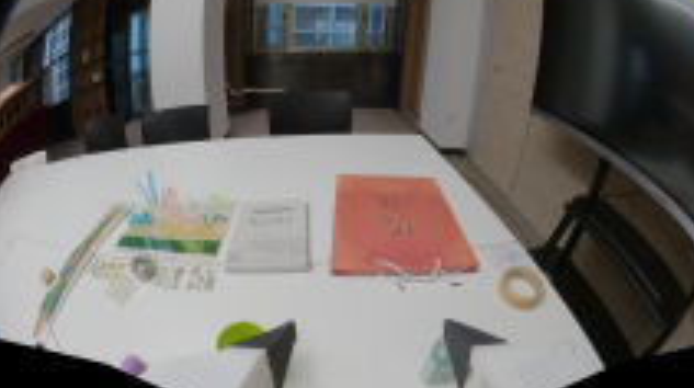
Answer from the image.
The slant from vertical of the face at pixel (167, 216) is 60 deg.
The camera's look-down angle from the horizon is 31 deg.
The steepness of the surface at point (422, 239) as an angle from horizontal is 0 deg.
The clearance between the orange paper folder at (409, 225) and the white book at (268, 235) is 5 cm.
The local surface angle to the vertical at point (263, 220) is 89 deg.
